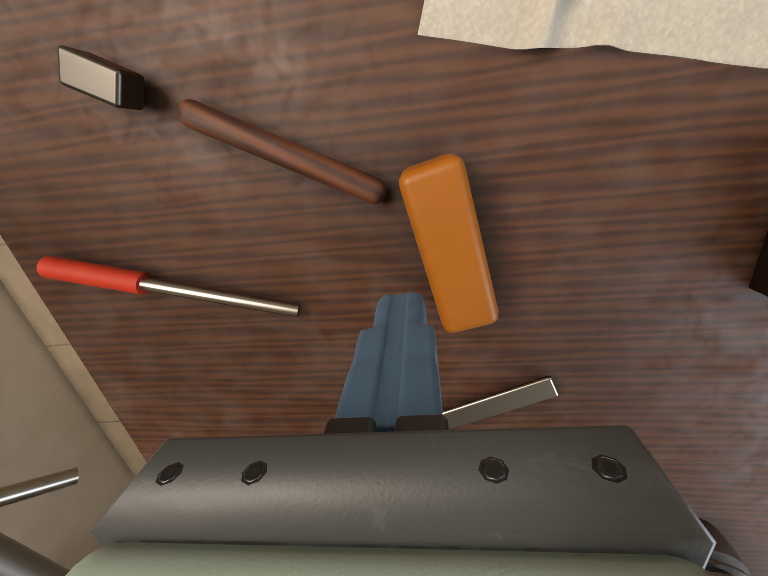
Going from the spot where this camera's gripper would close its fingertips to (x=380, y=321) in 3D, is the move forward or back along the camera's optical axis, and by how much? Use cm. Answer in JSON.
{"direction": "back", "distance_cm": 2.7}

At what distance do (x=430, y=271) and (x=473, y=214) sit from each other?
6.1 cm

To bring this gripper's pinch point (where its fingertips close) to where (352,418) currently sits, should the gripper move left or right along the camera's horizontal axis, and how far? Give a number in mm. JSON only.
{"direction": "left", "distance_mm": 17}

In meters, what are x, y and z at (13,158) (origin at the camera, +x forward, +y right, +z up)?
(0.338, -0.386, 0.135)

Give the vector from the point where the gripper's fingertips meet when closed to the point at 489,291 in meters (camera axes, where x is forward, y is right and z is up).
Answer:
(0.142, 0.087, 0.012)

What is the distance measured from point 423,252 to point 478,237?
1.90 inches

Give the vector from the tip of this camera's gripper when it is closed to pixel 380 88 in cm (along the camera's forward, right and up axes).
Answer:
(12.9, -1.3, 18.9)

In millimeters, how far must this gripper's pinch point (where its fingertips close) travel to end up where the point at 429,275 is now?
149

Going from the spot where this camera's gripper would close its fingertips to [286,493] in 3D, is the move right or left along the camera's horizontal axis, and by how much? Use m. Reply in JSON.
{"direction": "left", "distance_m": 0.026}

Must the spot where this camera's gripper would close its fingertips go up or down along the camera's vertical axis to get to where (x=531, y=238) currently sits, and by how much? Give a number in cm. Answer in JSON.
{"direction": "up", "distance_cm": 6.5}

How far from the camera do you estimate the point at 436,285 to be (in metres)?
0.296

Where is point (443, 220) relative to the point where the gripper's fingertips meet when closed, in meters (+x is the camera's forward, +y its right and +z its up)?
(0.118, 0.040, 0.071)

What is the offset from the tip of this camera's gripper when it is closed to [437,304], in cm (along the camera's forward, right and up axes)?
(15.6, 4.1, -0.1)

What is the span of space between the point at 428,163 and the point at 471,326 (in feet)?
0.505

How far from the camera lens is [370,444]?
6.2cm

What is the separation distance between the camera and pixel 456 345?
1.263ft

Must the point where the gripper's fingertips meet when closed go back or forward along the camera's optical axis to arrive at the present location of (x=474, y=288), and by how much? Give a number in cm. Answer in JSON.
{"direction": "forward", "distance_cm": 14.1}

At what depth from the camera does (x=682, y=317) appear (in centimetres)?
34.5

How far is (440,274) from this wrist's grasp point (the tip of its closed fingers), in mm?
146

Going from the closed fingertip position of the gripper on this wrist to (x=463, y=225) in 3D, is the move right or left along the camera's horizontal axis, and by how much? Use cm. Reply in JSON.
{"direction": "right", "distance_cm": 5.7}
